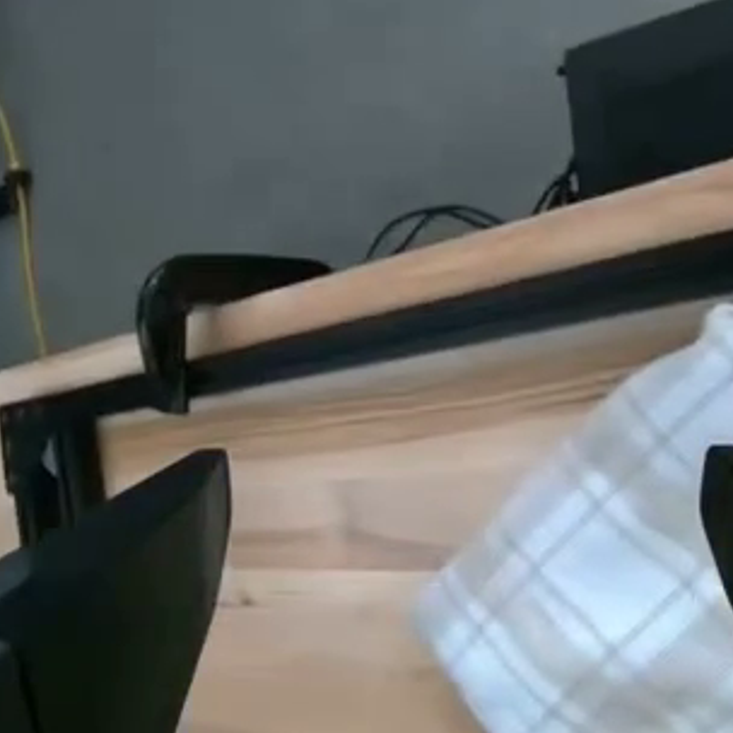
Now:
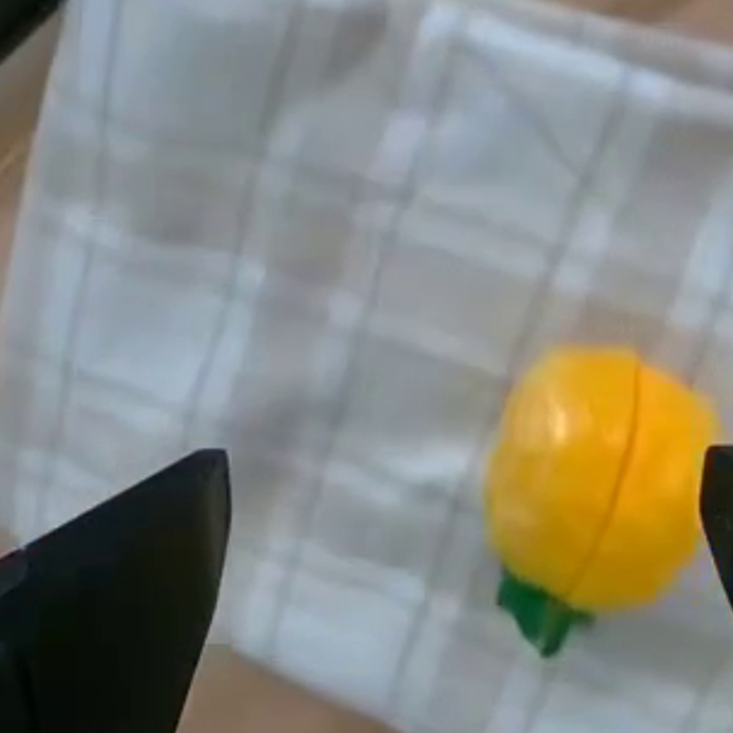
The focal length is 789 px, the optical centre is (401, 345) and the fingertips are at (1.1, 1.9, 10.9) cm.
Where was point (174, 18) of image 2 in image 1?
out of view
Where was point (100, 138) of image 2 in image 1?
[649, 450]
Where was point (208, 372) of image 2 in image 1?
[642, 631]
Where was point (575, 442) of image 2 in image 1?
out of view
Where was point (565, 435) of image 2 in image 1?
out of view
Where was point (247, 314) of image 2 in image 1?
[695, 610]
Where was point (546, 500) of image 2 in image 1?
out of view
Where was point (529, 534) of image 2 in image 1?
out of view
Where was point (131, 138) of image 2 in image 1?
[675, 465]
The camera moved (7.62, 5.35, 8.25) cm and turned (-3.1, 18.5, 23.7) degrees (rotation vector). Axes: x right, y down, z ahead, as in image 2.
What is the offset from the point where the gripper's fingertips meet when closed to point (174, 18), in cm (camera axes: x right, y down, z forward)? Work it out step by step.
Match in image 1: out of view, so can't triangulate
Estimated depth ≈ 17.7 cm
Right of the camera = (x - centre x) × depth / focal length = (174 - 401) × 17.7 / 789 = -5.1 cm
Down from the camera = (y - centre y) × depth / focal length = (18 - 345) × 17.7 / 789 = -7.3 cm
Offset = (right, down, depth) - fingertips = (-5.1, -7.3, 17.7) - (1.1, 1.9, 10.9) = (-6.2, -9.2, 6.8) cm
Would closing now pinch that exact spot? no
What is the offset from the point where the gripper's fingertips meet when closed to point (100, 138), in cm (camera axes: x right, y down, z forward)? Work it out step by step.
Match in image 1: (649, 450)
Lens distortion: small
Without the rotation = (649, 450) rotated by (3.1, -18.5, -23.7) degrees = (404, 351)
Parallax in x = 404 - 100 = 304 px
Pixels from centre = 404 - 401 = 3 px
Depth = (focal length × move right - pixels from centre × move ahead) / parallax = (789 × 7.62 - 3 × 8.25) / 304 = (6012.18 - 24.75) / 304 = 5987.43 / 304 = 19.7 cm
Right of the camera = (x - centre x) × depth / focal length = (100 - 401) × 19.7 / 789 = -7.5 cm
Down from the camera = (y - centre y) × depth / focal length = (138 - 345) × 19.7 / 789 = -5.2 cm
Offset = (right, down, depth) - fingertips = (-7.5, -5.2, 19.7) - (1.1, 1.9, 10.9) = (-8.6, -7.1, 8.8) cm
Would closing now pinch that exact spot? no
